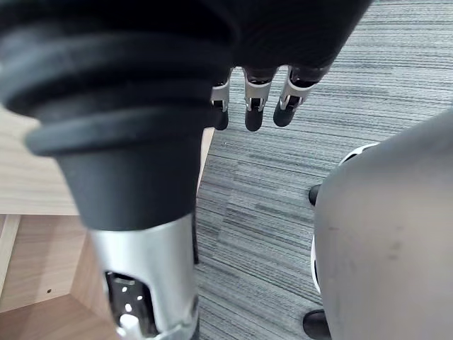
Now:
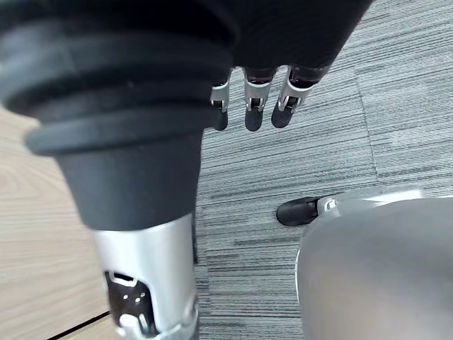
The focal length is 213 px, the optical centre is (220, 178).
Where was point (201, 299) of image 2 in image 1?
[208, 241]
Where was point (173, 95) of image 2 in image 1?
on the gripper
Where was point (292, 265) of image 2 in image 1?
[304, 245]
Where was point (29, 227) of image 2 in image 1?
hidden
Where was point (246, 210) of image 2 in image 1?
[280, 179]
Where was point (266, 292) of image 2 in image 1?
[269, 259]
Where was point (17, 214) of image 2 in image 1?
hidden
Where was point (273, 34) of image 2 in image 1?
on the gripper
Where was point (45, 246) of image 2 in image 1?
hidden
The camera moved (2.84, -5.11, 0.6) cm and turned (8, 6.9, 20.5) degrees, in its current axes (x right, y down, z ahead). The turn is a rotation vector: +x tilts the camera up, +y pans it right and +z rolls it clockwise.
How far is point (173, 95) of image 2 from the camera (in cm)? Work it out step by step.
In image 1: it moves with the camera, so can't triangulate
Estimated depth ≈ 4.8 cm
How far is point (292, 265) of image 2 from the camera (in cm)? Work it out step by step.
In image 1: (304, 245)
Lens distortion: small
Corrected for the turn = (304, 245) rotated by (-8, -6.9, -20.5) degrees = (302, 245)
Disparity in y = 245 - 265 = -20 px
Pixels from centre = 245 - 178 = 67 px
Depth = (focal length * move down - pixels from centre * move ahead) / disparity = (213 * (-5.11) - 67 * 0.6) / (-20) = (-1088.43 - 40.2) / (-20) = -1128.63 / (-20) = 56.4 cm
